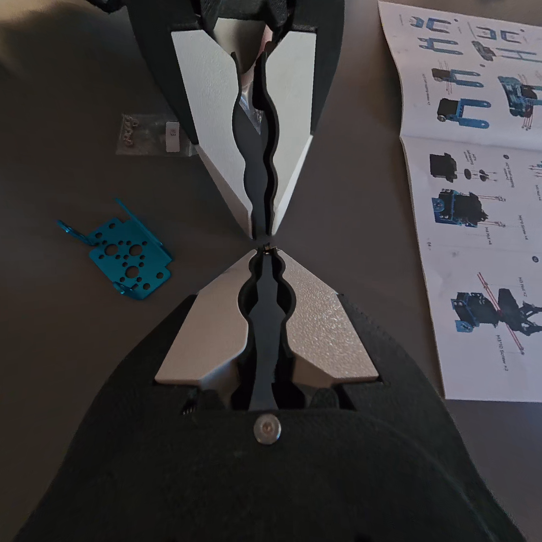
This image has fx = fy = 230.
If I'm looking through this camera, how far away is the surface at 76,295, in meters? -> 0.139
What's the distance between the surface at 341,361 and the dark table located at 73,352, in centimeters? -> 14.8
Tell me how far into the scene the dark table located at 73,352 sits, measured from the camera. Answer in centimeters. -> 13.0
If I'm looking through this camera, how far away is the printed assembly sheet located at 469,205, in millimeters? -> 186
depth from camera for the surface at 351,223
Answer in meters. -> 0.172
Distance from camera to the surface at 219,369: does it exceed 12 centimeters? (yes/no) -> No
